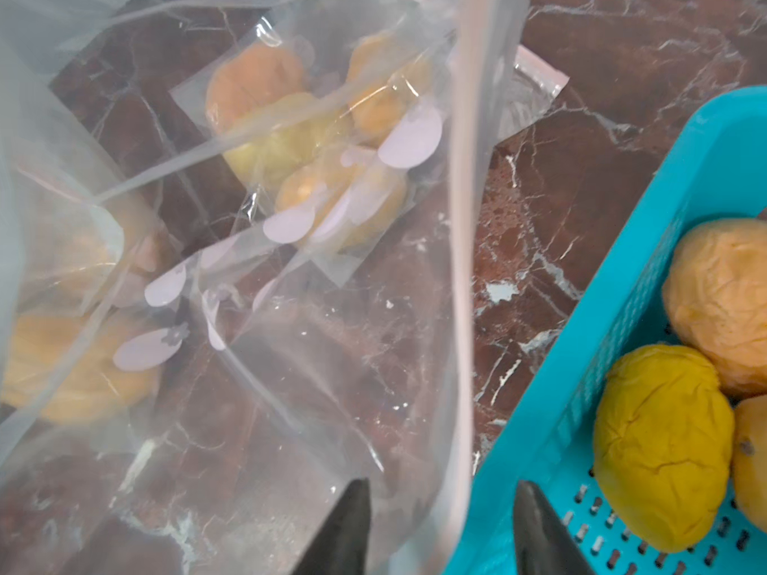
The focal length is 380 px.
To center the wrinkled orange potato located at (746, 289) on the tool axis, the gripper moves fourteen centimetres right and one centimetre up.
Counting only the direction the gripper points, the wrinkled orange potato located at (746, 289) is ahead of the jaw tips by nine centimetres.
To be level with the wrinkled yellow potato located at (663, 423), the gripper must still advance six centimetres.
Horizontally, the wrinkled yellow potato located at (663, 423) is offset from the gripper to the right.
